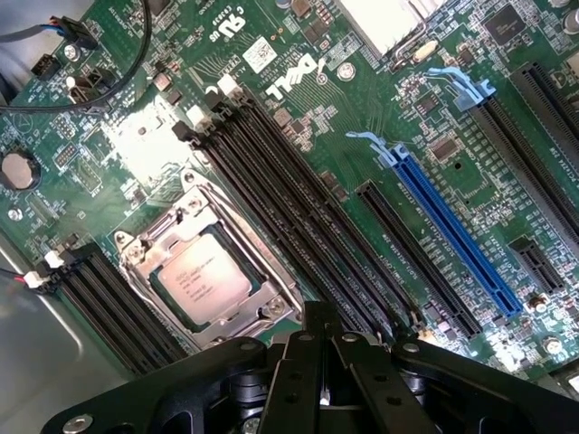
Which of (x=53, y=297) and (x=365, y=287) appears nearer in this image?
(x=365, y=287)

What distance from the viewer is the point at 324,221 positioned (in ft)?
0.578

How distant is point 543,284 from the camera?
156 mm

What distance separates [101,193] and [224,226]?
0.248 feet

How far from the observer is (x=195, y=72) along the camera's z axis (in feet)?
0.572

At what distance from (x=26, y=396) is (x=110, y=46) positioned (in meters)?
0.181

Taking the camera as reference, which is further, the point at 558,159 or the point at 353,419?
the point at 558,159

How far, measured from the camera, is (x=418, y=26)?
0.150m

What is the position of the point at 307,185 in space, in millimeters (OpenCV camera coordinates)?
(9, -17, 172)

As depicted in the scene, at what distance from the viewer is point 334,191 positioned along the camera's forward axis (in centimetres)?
17.4

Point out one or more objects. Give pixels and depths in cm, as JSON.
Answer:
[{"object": "motherboard", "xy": [362, 118], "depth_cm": 16.5}, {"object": "socket", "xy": [204, 272], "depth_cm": 18.8}]

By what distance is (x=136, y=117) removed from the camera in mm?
185

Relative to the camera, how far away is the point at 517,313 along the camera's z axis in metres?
0.162

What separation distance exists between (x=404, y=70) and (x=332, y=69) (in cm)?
3.2

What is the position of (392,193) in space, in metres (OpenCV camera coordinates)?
(0.049, -0.013, 0.170)

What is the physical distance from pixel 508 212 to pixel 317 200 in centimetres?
8.8

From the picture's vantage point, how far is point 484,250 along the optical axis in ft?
0.553

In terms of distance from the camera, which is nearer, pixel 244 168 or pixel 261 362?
pixel 261 362
